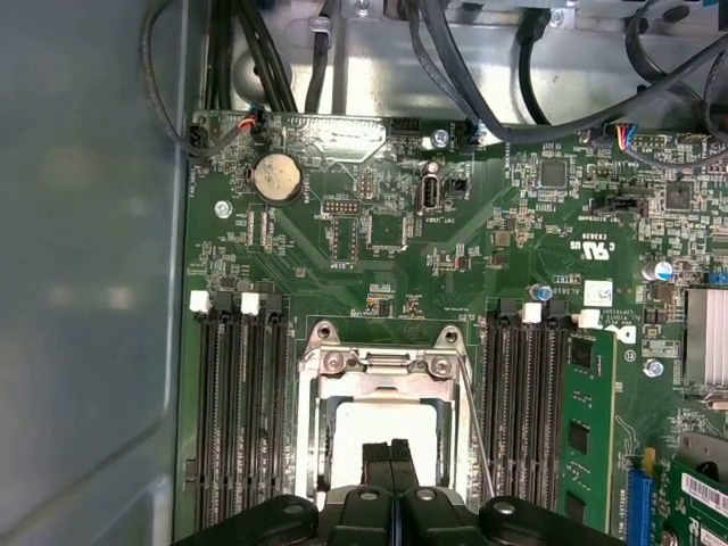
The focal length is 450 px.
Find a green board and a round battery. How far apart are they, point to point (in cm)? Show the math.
Green board: at (375, 239), depth ≈ 19.9 cm
Round battery: at (273, 178), depth ≈ 19.3 cm
Gap in the image plane ≈ 5.1 cm
Depth gap = 19.9 − 19.3 = 0.6 cm
Straight-line distance = √(gap in the image plane² + depth gap²) = √(5.1² + 0.6²) = 5.1 cm
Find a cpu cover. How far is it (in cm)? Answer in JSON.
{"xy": [375, 388], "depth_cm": 19.1}
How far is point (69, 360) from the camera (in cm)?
12.3
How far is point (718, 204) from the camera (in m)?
0.203
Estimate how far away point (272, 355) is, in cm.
19.5
